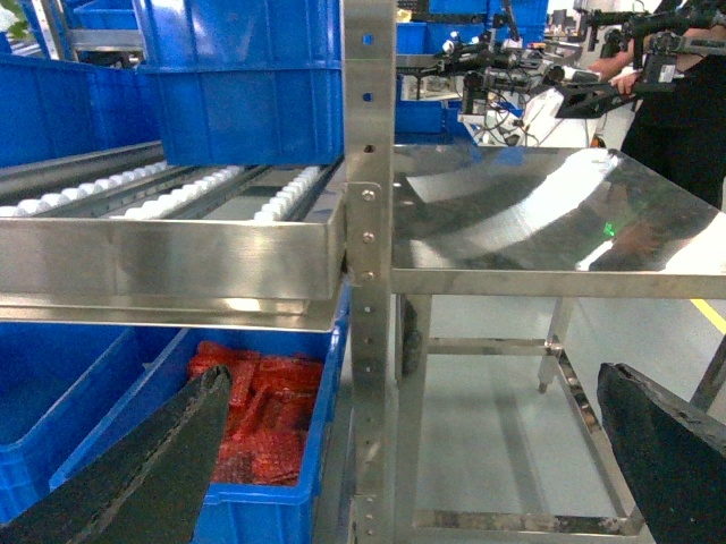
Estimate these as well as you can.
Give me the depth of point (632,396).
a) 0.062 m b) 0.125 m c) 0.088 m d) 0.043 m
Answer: c)
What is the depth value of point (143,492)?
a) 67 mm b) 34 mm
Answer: a)
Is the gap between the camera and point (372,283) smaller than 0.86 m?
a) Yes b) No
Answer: a)
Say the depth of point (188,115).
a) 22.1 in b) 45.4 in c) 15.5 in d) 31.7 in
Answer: d)
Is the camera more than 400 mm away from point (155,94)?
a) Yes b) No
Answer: a)
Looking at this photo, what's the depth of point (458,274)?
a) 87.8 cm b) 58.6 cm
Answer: b)
